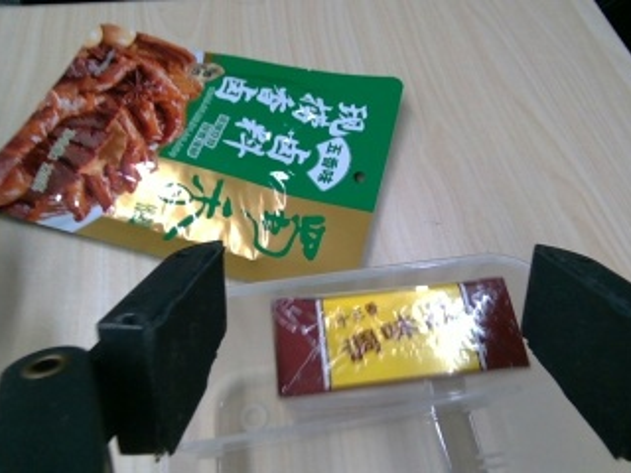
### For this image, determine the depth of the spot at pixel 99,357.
0.065 metres

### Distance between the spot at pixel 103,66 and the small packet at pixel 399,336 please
0.295 metres

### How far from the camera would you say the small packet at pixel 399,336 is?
0.099 metres

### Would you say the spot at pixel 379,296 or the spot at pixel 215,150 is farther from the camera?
The spot at pixel 215,150

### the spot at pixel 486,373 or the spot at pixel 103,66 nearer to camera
The spot at pixel 486,373

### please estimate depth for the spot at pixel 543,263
0.089 metres

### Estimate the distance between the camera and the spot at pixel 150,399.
0.067 metres

